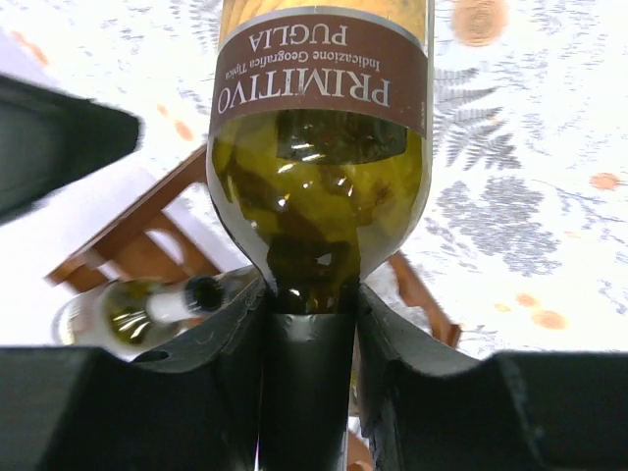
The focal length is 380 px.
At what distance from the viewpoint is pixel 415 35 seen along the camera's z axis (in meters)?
0.110

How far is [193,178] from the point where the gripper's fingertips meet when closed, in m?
0.216

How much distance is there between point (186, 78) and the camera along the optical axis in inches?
19.27

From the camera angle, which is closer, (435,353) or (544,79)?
(435,353)

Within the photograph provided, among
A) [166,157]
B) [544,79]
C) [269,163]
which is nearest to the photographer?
[269,163]

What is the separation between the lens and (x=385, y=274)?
571mm

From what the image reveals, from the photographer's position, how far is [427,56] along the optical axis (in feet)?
0.387

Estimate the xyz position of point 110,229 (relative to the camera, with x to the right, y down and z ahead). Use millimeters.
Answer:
(-151, -7, 280)

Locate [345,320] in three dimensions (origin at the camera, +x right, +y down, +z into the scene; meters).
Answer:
(0.009, 0.024, 0.112)

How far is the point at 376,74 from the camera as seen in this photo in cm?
9.9

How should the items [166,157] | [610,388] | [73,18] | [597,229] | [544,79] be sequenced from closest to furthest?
[610,388] < [544,79] < [597,229] < [73,18] < [166,157]

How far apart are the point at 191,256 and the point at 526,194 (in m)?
0.421

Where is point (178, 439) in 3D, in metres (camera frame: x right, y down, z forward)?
(-0.021, 0.030, 0.057)

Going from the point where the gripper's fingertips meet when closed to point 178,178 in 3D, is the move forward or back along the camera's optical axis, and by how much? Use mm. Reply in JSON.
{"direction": "forward", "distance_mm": 168}

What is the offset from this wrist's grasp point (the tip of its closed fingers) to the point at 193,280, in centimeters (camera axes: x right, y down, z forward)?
(-8.1, 0.9, 11.1)

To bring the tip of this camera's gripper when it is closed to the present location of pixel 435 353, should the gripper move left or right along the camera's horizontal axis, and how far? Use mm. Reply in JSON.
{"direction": "right", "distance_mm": 26}

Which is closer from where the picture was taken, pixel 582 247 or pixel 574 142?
pixel 574 142

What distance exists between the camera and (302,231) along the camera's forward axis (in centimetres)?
10.3

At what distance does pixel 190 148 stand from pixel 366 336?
55.3cm

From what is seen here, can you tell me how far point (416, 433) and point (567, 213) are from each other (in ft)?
1.249

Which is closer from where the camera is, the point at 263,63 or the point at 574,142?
the point at 263,63

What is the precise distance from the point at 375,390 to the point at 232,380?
0.036m

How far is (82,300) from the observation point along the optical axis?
14.41 inches

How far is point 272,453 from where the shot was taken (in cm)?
10.8

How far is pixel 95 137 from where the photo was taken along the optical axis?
13.6 centimetres

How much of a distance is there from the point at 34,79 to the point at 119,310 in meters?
0.553

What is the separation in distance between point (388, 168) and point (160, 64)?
19.60 inches
